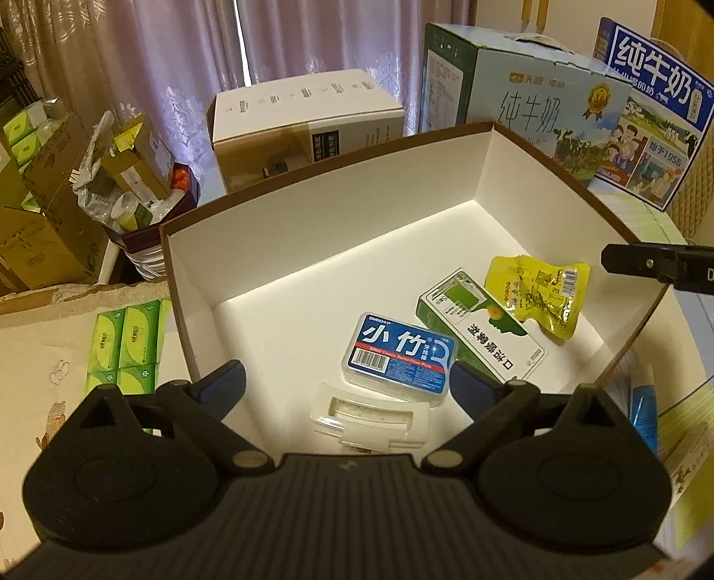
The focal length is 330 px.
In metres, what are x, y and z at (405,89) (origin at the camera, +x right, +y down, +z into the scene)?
(0.228, -0.775, 1.157)

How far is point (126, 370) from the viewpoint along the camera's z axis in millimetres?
462

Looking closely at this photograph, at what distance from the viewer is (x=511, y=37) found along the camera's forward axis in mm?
283

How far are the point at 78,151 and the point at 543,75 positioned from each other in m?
1.128

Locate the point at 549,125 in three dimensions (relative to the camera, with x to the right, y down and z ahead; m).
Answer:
(0.245, -0.194, 0.319)

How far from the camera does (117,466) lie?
0.157 ft

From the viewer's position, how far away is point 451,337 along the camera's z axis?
0.258 meters

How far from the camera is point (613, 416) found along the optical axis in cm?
6.2

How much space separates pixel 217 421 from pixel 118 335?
22.88 inches

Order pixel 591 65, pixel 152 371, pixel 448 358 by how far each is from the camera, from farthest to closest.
pixel 152 371 > pixel 591 65 > pixel 448 358

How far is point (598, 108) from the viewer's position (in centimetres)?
29.8

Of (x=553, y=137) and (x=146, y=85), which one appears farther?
(x=146, y=85)

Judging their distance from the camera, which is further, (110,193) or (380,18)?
(380,18)

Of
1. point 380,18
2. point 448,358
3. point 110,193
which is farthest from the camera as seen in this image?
point 380,18

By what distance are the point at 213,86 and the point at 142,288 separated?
0.885 meters

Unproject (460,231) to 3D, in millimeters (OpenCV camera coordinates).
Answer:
(130, -60, 368)

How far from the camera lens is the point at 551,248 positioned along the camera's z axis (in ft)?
1.024

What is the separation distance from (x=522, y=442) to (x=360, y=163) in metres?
0.257

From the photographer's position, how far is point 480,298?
27.8 centimetres

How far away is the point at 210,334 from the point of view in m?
0.251

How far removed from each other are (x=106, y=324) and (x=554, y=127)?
0.794m

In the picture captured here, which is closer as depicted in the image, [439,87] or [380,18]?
[439,87]

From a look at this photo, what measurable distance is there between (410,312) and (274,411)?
15.2 centimetres
